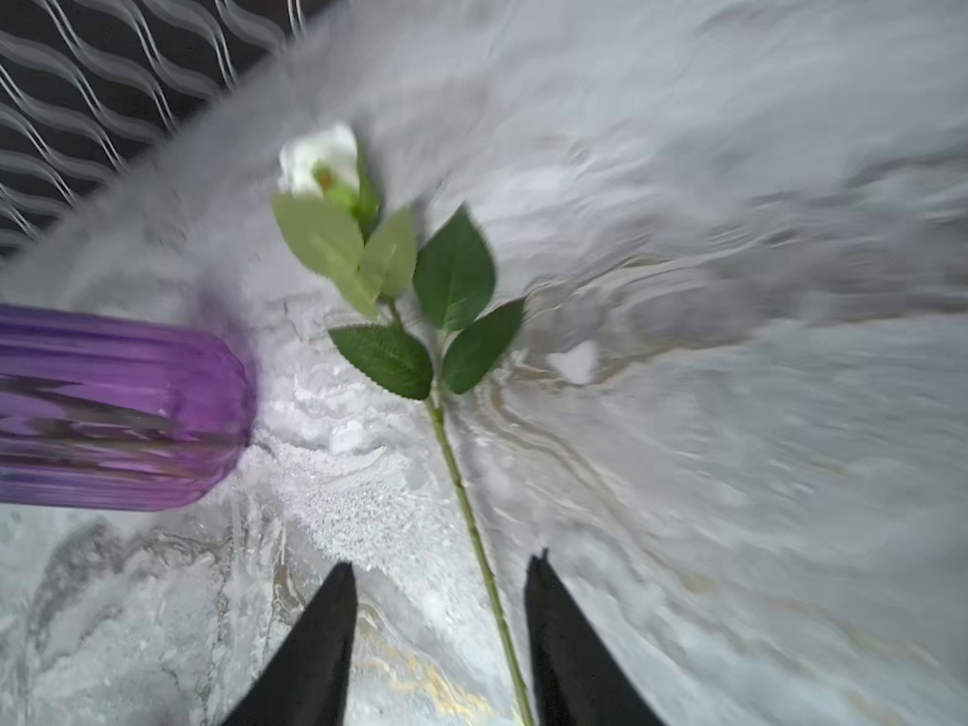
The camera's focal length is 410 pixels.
<question>For someone standing across from the camera and looking straight back at it, is the purple vase at 39,406 to the right or left of the green stem at 434,409? Answer in JSON.</question>
<answer>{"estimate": "right"}</answer>
<question>Nudge the purple vase at 39,406 a little leftward in the picture: are the green stem at 434,409 and the purple vase at 39,406 then closer together or further apart? Answer in JSON.</question>
<answer>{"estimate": "further apart"}</answer>
